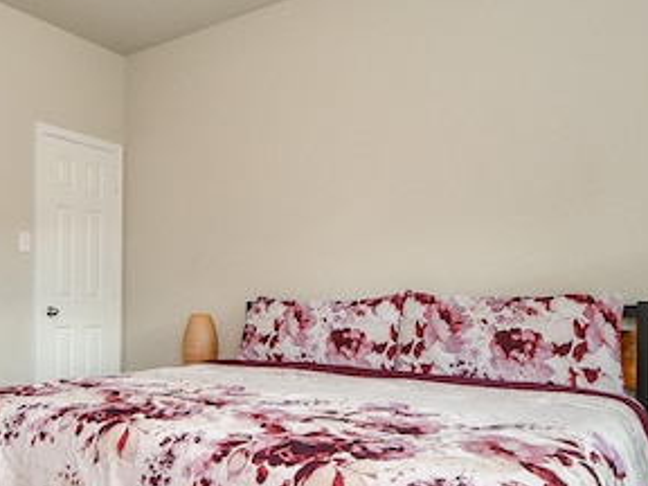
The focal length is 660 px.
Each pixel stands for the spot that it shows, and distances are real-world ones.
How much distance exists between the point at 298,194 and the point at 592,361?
172cm

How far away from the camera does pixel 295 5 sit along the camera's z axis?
12.9 feet

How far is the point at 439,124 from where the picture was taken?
3498mm

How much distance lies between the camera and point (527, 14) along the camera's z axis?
11.0 ft

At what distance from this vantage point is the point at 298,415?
181cm

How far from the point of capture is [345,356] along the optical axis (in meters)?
3.24

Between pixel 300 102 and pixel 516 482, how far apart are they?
2936 millimetres

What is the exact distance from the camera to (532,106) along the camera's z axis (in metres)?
3.31

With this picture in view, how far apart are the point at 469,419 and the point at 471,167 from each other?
1.75 m

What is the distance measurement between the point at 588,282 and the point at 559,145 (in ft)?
2.01

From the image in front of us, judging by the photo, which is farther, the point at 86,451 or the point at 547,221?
the point at 547,221

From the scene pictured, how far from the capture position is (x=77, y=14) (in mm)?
3880

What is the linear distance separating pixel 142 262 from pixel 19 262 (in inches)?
35.9

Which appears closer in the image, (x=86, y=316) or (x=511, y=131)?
(x=511, y=131)

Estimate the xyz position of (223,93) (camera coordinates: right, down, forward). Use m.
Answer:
(-0.64, -0.92, 4.13)

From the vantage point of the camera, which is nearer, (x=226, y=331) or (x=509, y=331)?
(x=509, y=331)

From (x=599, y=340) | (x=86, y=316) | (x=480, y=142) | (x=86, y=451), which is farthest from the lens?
(x=86, y=316)

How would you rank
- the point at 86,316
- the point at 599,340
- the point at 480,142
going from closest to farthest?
the point at 599,340 < the point at 480,142 < the point at 86,316

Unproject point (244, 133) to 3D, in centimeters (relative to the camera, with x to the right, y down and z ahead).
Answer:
(-50, -65, 404)

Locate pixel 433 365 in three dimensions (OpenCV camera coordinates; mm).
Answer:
(454, 549, 3050)

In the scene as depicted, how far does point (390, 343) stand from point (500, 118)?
116 centimetres

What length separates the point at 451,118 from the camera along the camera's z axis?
348 centimetres

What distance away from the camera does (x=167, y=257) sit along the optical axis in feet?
14.0
